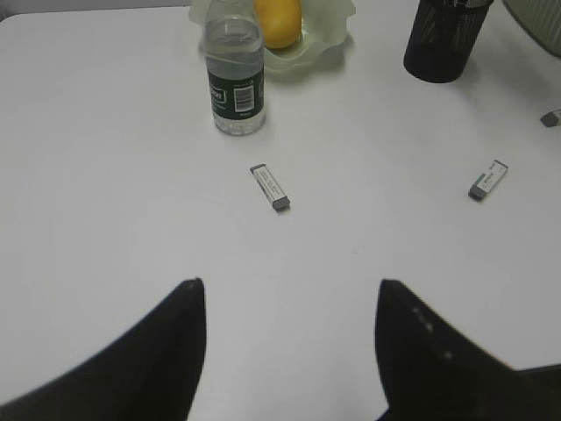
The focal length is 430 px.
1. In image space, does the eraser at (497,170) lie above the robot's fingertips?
Yes.
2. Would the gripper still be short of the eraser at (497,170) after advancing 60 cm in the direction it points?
No
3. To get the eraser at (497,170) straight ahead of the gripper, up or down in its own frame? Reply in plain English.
To aim directly at the eraser at (497,170), the end effector must shift, in its own frame, down.
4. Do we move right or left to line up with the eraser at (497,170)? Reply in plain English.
From what I can see, right.
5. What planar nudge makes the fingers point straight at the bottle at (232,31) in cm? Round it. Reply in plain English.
5 cm left and 7 cm up in the gripper's frame.
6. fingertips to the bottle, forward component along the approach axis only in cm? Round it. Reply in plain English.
33 cm in the pointing direction.
